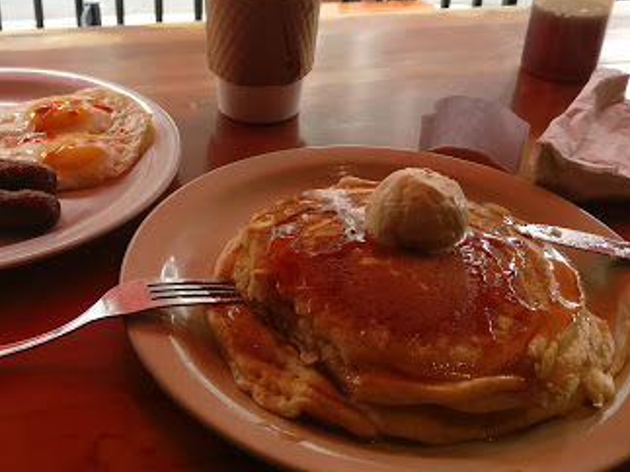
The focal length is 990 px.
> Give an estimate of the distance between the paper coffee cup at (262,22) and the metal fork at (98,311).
Approximately 24.1 centimetres
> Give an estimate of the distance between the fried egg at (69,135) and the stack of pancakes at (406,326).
Approximately 26.8 centimetres
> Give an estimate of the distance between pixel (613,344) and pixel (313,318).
Approximately 13.1 centimetres
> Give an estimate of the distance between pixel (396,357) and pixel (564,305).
Approximately 8.4 centimetres
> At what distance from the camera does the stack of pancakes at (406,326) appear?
Approximately 39.8 centimetres
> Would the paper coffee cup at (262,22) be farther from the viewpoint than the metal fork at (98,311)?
Yes
